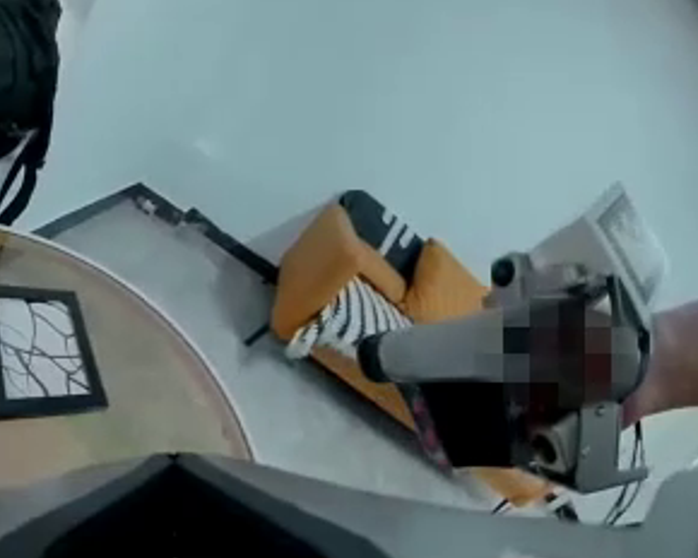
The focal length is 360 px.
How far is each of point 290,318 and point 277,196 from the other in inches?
26.97

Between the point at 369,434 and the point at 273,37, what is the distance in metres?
1.64

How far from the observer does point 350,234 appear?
4.268 feet

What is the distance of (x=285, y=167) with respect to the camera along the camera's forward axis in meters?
1.59

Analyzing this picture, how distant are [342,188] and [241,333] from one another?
2.607ft

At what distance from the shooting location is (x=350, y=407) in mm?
1498

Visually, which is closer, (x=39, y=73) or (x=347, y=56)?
(x=39, y=73)

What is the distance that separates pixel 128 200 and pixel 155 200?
0.459 ft

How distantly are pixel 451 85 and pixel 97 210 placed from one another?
1525mm

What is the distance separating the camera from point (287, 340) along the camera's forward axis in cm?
119.3

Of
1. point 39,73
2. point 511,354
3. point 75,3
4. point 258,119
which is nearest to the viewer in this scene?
point 511,354

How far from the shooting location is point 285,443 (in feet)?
3.58

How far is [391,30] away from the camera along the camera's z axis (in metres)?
1.39

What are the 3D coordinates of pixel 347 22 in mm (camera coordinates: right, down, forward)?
(72, -1005, 1347)

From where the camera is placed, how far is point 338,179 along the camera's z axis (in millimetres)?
1649

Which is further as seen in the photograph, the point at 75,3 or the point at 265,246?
the point at 265,246

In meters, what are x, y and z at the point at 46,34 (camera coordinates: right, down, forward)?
(-0.338, -0.324, 0.293)

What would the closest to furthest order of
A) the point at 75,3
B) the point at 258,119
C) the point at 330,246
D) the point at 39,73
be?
the point at 39,73
the point at 75,3
the point at 330,246
the point at 258,119

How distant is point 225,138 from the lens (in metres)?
1.49

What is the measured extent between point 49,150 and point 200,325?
2.486 feet

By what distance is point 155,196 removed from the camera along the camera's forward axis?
4.969ft

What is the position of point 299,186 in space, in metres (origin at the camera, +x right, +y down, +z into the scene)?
(-0.205, -0.418, 1.639)

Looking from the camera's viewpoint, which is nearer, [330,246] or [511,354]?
[511,354]
